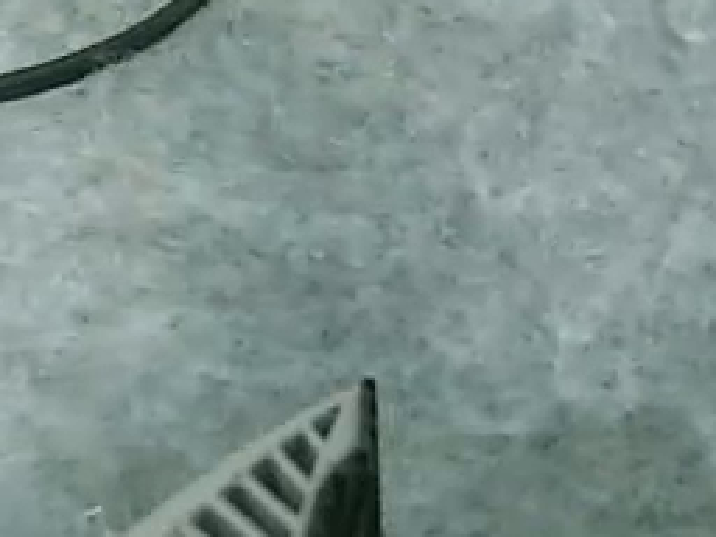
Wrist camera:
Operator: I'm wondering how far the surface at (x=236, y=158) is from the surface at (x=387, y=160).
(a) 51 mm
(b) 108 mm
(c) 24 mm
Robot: (c) 24 mm
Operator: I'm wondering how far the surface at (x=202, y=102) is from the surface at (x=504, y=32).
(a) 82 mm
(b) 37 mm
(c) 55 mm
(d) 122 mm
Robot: (c) 55 mm
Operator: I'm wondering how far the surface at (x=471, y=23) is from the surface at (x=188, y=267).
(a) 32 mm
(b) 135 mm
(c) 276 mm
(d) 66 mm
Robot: (d) 66 mm
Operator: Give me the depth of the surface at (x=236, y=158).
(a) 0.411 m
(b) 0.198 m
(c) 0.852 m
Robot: (b) 0.198 m
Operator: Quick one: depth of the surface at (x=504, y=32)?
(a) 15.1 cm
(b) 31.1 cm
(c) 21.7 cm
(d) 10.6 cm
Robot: (c) 21.7 cm
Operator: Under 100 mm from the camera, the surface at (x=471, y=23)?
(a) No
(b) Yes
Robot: (a) No
